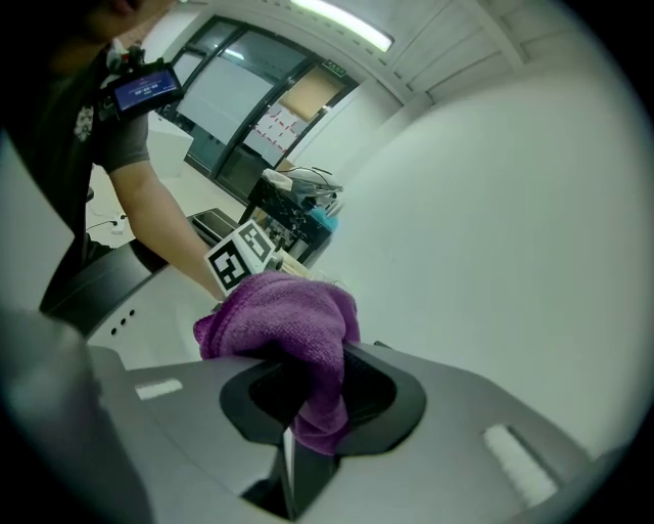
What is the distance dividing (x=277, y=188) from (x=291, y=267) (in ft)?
1.82

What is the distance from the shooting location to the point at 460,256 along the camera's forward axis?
0.24 m

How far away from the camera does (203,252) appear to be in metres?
0.21

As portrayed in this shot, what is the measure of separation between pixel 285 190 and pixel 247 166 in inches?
86.44

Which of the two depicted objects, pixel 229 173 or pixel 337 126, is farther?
pixel 229 173

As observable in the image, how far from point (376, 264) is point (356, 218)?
1.552ft

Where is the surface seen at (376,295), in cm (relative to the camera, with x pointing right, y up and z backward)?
(12.1, -8.5, -37.1)

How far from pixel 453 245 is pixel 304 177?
1027mm

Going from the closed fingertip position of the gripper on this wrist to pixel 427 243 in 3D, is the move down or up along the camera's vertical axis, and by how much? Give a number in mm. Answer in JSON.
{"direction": "up", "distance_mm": 96}

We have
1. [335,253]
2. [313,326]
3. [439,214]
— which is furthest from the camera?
[335,253]

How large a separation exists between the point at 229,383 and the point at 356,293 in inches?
16.42

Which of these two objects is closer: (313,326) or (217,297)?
(313,326)

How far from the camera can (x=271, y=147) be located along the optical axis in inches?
82.23

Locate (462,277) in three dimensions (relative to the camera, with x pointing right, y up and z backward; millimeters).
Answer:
(231, -29, -216)

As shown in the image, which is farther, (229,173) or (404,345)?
(229,173)

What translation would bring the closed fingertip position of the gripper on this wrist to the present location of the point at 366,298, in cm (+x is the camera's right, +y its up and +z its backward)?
(10.8, -4.5, -28.7)

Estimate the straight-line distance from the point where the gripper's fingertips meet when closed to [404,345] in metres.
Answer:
0.21

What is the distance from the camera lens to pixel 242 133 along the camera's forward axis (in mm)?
1978

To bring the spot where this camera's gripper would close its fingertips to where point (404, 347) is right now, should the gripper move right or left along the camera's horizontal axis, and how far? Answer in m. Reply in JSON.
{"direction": "right", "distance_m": 0.138}

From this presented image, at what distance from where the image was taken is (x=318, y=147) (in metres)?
1.81

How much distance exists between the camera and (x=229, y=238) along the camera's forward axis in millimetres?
172

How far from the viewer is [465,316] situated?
17.8 centimetres

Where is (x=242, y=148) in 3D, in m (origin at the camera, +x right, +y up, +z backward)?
(-1.453, 1.910, -2.094)

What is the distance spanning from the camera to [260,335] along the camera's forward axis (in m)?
0.07

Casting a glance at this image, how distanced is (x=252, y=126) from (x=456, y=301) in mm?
3227

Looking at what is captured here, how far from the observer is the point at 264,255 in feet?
0.69

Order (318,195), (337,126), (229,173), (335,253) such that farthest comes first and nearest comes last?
(229,173), (337,126), (318,195), (335,253)
